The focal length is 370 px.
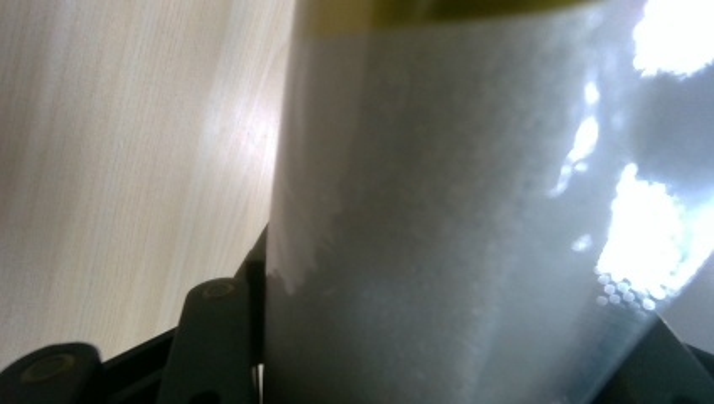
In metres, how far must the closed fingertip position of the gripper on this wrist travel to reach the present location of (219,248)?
0.176

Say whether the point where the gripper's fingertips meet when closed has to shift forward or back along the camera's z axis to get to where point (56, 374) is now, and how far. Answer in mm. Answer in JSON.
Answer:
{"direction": "back", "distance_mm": 57}

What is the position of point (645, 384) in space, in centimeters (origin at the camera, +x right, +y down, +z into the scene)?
(4.4, 2.8, 5.5)

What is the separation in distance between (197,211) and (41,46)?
0.115 metres

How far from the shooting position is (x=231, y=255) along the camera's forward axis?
0.878 ft

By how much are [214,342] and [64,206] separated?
0.129 m

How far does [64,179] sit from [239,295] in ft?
0.391

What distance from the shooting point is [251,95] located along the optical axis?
247mm

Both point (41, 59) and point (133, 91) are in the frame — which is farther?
point (133, 91)

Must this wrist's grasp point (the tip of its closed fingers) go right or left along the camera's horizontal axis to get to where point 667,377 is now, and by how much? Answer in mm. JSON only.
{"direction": "right", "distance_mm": 39}

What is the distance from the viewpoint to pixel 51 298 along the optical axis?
150 millimetres

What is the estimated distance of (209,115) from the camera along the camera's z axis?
0.213m

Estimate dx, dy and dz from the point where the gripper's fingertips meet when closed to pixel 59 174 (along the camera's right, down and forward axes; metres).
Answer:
(-0.125, -0.017, 0.029)

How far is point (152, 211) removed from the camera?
0.623ft

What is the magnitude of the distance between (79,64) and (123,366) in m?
0.130

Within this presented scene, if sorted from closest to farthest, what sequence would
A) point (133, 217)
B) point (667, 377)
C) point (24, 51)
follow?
point (667, 377) → point (24, 51) → point (133, 217)

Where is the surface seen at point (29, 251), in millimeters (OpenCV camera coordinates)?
(-124, 19, 138)

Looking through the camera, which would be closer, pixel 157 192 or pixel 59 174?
pixel 59 174

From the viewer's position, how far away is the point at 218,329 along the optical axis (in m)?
0.064

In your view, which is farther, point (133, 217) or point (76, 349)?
point (133, 217)

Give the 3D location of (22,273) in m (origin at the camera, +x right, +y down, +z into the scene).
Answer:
(-0.126, 0.027, 0.137)

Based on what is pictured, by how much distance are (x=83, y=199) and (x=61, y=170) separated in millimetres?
16

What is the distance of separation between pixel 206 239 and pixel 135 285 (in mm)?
53

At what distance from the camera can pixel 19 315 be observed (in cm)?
14.0

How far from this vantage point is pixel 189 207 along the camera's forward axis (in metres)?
0.215

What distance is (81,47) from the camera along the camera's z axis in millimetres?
139

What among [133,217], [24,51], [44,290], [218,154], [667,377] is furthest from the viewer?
[218,154]
